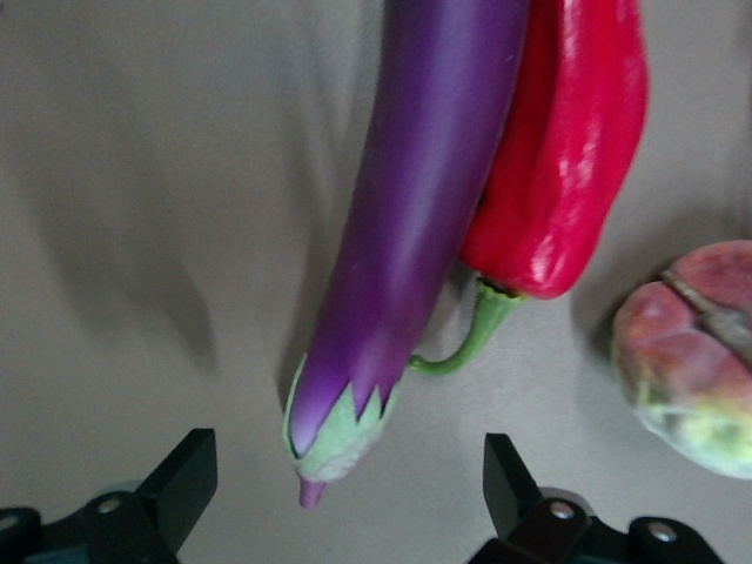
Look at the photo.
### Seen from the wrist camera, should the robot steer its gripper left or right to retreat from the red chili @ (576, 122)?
left

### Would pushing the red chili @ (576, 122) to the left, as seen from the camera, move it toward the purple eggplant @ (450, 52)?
yes

